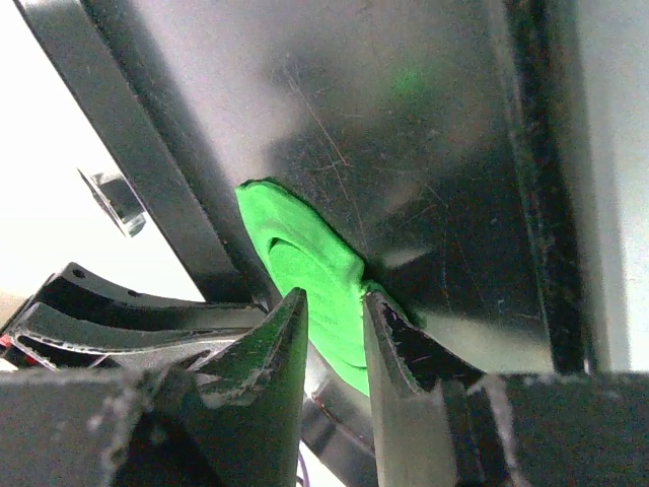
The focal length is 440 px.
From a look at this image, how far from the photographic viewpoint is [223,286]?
274 mm

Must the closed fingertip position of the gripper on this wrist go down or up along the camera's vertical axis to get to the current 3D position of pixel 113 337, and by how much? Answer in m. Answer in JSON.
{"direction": "down", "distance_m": 0.029}

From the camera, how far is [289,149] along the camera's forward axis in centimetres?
13.6

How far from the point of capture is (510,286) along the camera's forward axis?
0.311 ft

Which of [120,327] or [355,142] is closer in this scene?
[355,142]

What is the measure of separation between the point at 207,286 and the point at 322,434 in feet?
0.47

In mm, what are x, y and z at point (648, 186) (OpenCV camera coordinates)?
(46, -8, 60)

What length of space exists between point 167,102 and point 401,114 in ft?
0.47

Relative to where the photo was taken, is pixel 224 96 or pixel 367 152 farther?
pixel 224 96

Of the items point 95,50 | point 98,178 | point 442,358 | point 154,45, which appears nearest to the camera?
point 442,358

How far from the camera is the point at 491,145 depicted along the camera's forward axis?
0.08 m

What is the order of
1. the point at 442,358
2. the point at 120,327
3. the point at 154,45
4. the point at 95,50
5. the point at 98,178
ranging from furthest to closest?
the point at 98,178
the point at 120,327
the point at 95,50
the point at 154,45
the point at 442,358

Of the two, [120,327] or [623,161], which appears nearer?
[623,161]

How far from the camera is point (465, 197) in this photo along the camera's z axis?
0.294 feet

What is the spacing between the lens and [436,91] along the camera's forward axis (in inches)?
3.15

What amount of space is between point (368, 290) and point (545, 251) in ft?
0.23

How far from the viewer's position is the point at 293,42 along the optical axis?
104mm

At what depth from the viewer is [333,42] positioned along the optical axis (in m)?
0.09

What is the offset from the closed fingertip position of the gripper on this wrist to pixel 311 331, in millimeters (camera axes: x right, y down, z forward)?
(-10, 24, 59)

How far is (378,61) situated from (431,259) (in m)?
0.05

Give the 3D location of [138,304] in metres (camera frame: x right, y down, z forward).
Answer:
(-0.109, 0.036, 0.258)

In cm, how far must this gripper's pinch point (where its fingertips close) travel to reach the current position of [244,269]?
12.5

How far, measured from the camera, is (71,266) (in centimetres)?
25.5

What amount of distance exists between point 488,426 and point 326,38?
85mm

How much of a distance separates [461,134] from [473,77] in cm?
1.1

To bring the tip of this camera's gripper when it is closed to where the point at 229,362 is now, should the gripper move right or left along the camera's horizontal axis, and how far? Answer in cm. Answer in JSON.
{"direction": "left", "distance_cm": 2.2}

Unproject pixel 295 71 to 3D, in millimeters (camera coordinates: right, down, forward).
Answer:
(-7, -43, 110)
